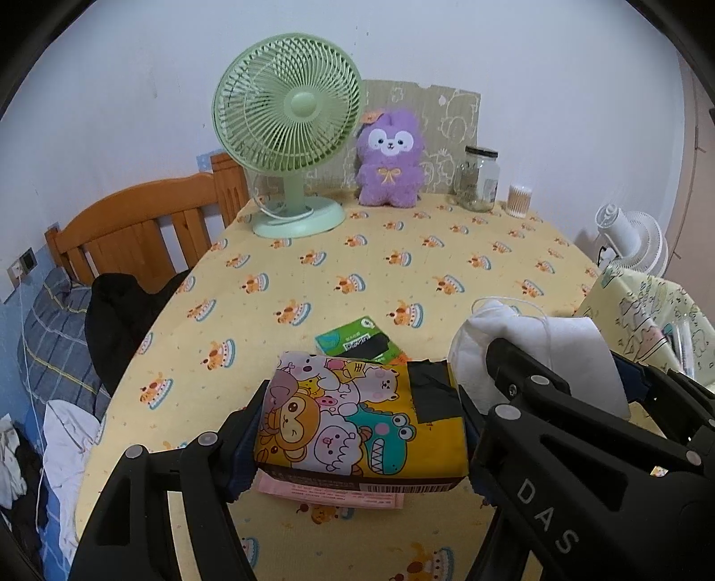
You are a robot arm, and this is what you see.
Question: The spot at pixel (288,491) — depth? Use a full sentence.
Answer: The camera sees the spot at pixel (288,491) at a depth of 0.140 metres.

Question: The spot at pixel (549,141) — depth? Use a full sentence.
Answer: The camera sees the spot at pixel (549,141) at a depth of 0.498 metres.

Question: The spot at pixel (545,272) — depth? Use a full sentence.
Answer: The camera sees the spot at pixel (545,272) at a depth of 0.345 metres.

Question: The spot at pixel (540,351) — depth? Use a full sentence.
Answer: The camera sees the spot at pixel (540,351) at a depth of 0.100 metres.

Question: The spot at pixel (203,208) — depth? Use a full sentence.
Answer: The camera sees the spot at pixel (203,208) at a depth of 0.593 metres.

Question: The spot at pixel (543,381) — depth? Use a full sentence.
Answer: The camera sees the spot at pixel (543,381) at a depth of 0.074 metres.

